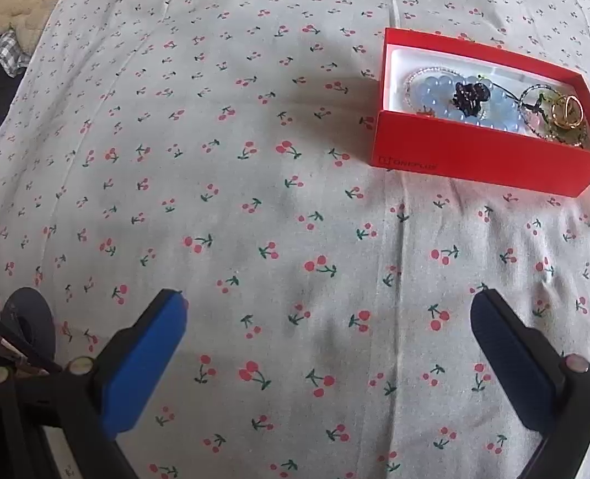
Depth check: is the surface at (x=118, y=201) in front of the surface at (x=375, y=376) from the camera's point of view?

No

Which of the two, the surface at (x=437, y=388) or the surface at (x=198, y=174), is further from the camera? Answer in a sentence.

It's the surface at (x=198, y=174).

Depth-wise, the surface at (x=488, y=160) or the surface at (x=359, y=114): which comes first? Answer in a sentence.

The surface at (x=488, y=160) sits closer.

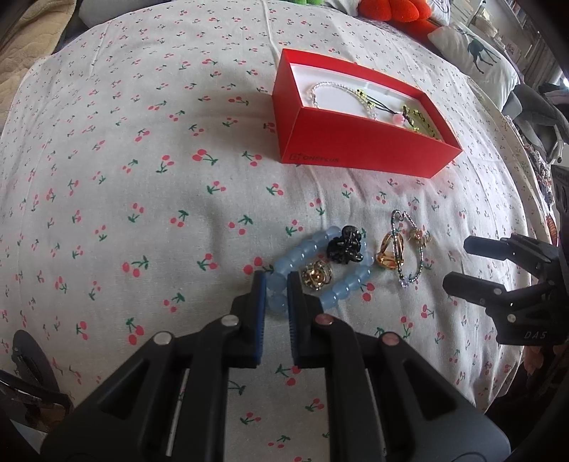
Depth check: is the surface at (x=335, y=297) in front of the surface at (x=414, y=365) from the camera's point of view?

No

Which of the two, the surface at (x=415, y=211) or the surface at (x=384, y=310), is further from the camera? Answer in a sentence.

It's the surface at (x=415, y=211).

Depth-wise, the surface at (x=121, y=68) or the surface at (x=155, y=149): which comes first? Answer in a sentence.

The surface at (x=155, y=149) sits closer.

